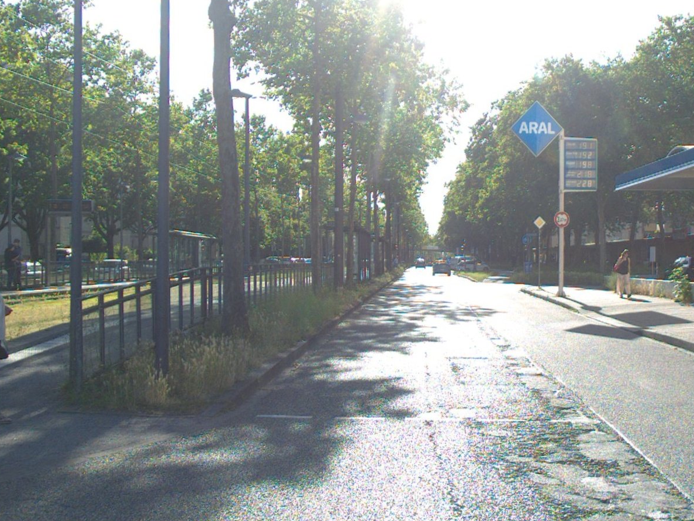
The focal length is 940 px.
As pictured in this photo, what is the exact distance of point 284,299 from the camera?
768 inches

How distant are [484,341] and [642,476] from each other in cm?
1103

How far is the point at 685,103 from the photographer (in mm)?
58746

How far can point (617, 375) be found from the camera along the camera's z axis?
1252 centimetres

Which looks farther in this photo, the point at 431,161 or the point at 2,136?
the point at 431,161

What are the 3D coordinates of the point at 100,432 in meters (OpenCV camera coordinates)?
(-2.12, 1.42, 8.45)

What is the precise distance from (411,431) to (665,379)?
5.15 meters

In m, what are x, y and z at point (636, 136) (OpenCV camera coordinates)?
(18.05, -7.42, 57.59)

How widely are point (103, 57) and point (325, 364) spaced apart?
2973cm

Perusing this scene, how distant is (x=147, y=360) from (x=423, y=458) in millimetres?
4597

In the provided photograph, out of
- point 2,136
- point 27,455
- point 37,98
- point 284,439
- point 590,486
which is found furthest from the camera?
point 2,136

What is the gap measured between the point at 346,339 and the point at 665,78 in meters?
50.4

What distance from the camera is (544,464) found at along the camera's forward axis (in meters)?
7.12

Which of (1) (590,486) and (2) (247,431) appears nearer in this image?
(1) (590,486)

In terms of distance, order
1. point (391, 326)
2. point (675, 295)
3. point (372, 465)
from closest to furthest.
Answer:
point (372, 465) < point (391, 326) < point (675, 295)

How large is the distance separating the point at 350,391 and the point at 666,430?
3.87 meters

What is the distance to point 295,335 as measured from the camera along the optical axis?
51.4ft

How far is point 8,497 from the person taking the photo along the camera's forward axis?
6227mm

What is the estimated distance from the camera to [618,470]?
684cm

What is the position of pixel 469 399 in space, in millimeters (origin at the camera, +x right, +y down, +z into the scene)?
(1335, 1446, 10233)

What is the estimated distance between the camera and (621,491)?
6158 mm

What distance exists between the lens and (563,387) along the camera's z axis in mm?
11201

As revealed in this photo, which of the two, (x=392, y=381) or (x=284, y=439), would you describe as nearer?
(x=284, y=439)
